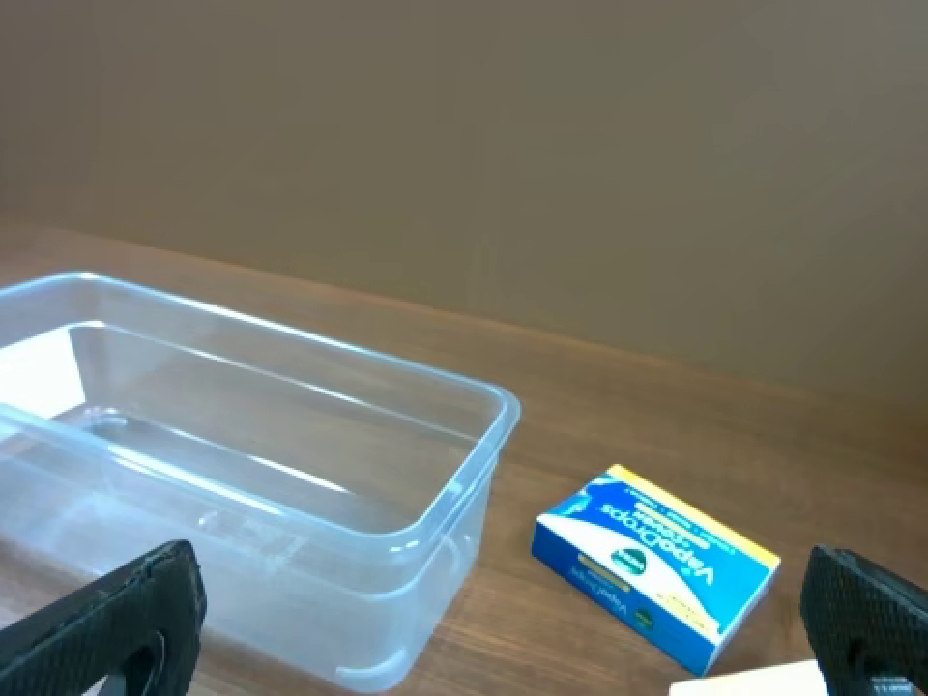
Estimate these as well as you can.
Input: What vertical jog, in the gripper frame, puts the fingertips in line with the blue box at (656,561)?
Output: 17.0 cm down
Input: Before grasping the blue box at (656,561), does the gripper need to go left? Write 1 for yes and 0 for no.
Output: 0
